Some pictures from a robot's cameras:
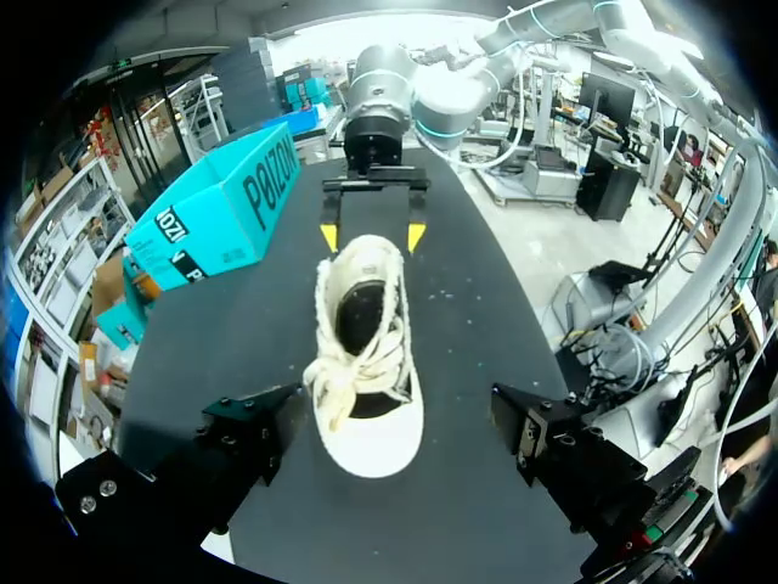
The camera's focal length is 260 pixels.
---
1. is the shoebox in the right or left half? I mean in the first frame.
left
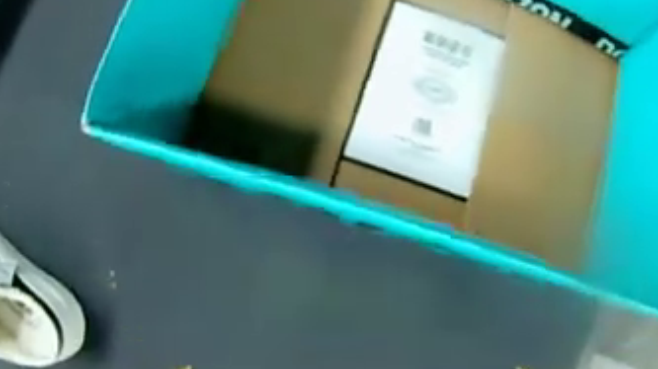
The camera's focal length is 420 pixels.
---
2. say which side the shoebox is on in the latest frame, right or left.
right
